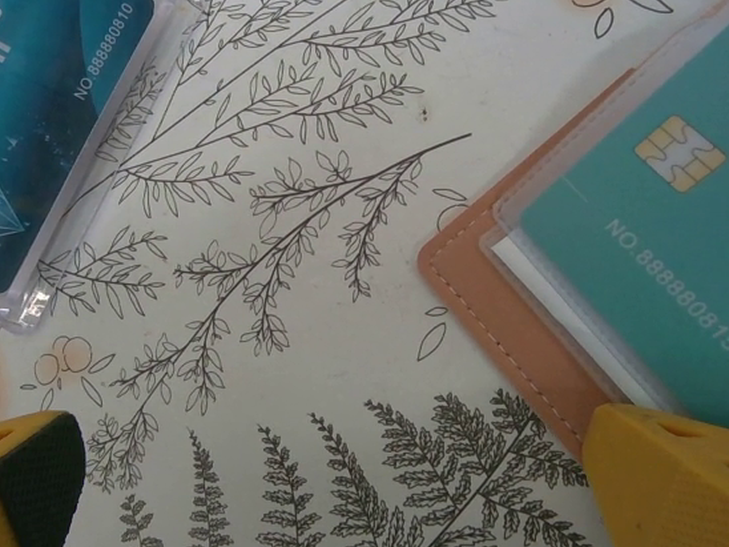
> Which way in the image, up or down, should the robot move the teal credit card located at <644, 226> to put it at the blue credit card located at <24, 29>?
up
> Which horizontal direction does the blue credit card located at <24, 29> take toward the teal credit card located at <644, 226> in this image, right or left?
right
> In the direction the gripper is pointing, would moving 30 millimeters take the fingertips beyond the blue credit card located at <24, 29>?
no
